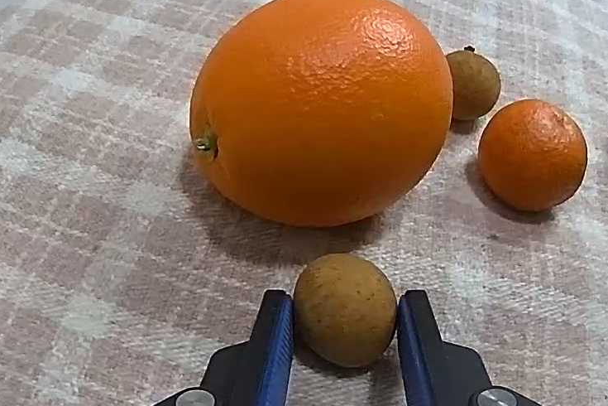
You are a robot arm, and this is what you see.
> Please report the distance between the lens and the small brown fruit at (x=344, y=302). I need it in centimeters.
About 11.1 centimeters
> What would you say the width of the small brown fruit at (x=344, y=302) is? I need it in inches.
About 0.9 inches
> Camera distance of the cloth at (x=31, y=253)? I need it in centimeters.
About 11.9 centimeters
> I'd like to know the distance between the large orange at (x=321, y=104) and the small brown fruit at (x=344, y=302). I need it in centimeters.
About 4.4 centimeters
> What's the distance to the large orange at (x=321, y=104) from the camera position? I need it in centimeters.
About 11.2 centimeters
